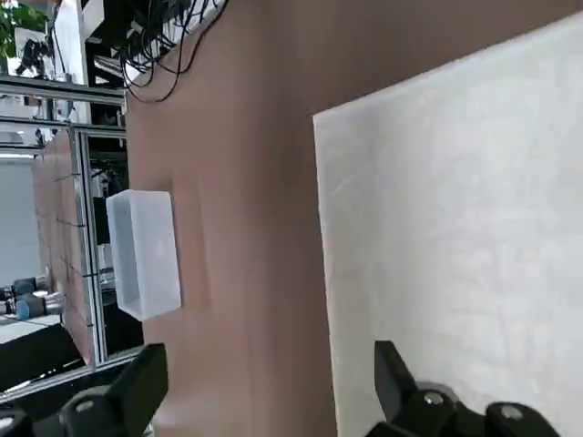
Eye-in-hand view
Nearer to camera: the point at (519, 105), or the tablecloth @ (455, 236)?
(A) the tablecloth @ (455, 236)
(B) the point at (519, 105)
B
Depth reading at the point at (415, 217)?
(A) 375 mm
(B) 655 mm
A
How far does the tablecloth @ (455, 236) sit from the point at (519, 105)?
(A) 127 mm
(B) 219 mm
A
